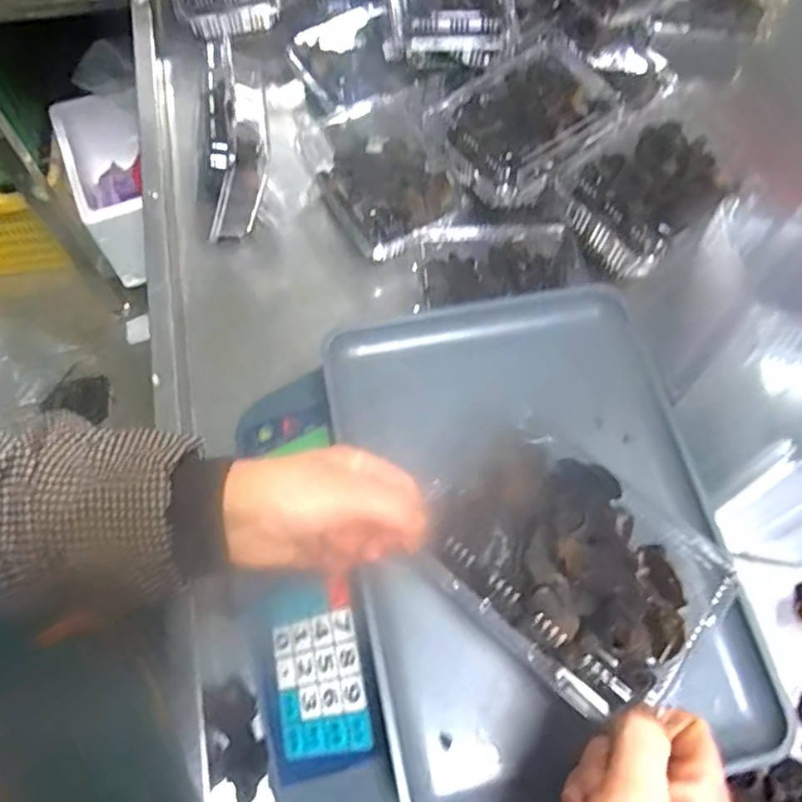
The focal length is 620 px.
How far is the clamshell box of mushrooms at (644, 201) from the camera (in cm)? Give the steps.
Opposite edges: (575, 240), (715, 157)
Real size: about 15.2 cm
Size in pixels = sqrt((715 - 575)^2 + (240 - 157)^2) = 163 px
Distance from the camera = focal length * real size / size in pixels = 620 * 15.2 / 163 = 57.8 cm
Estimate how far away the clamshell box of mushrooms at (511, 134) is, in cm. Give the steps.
Opposite edges: (458, 181), (585, 63)
Real size: about 17.5 cm
Size in pixels = sqrt((585 - 458)^2 + (181 - 63)^2) = 173 px
Distance from the camera = focal length * real size / size in pixels = 620 * 17.5 / 173 = 62.7 cm
